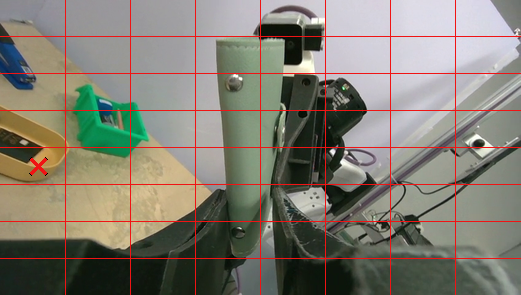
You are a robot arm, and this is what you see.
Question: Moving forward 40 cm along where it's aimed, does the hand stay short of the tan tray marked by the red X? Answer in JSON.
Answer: {"answer": false}

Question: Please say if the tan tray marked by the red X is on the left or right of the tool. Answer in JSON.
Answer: {"answer": "left"}

